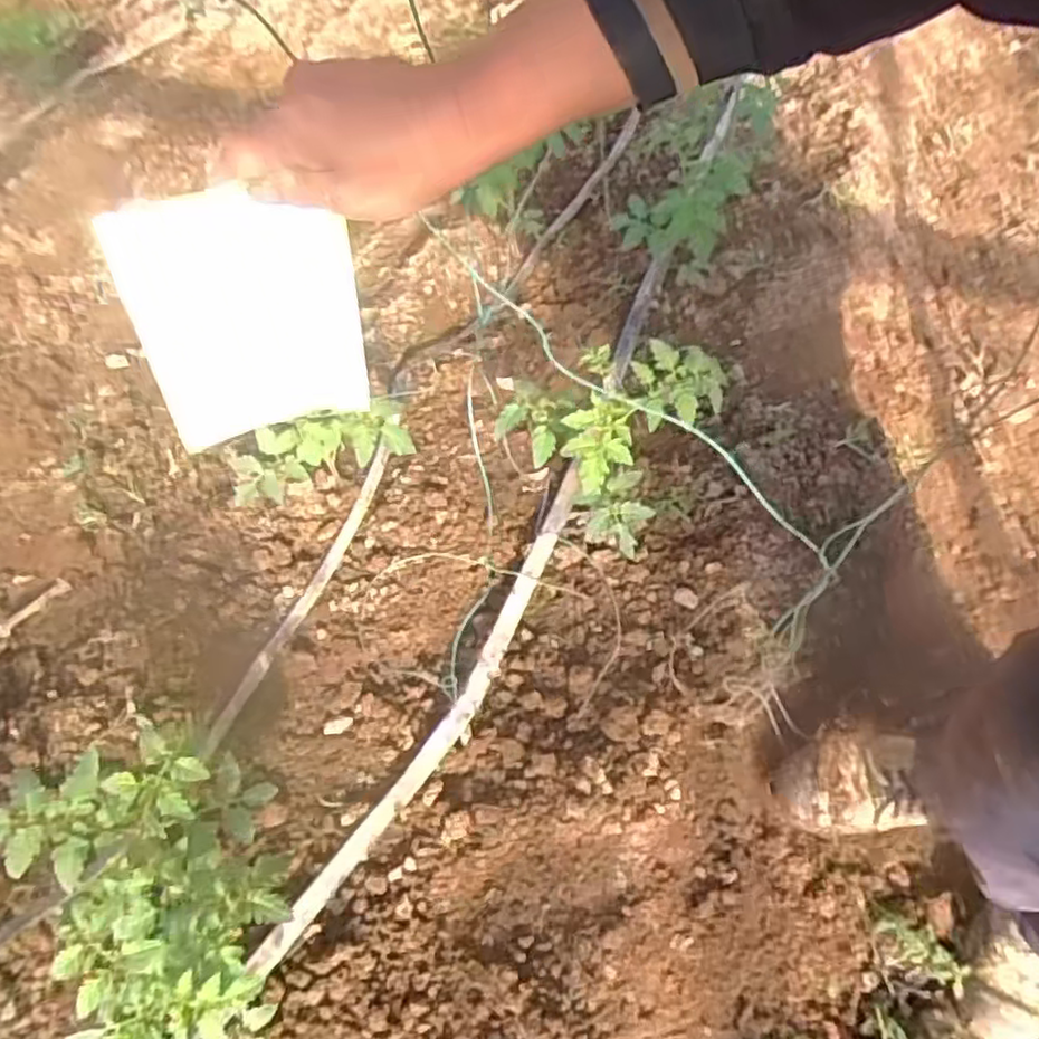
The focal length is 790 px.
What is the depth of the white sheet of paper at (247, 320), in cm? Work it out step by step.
Endpoints: (205, 190), (267, 427)
True span ≈ 13.5 cm
Span in pixels = √((267 - 205)² + (427 - 190)²) = 245 px
Depth = focal length × true span / span in pixels = 790 × 13.5 / 245 = 43.5 cm
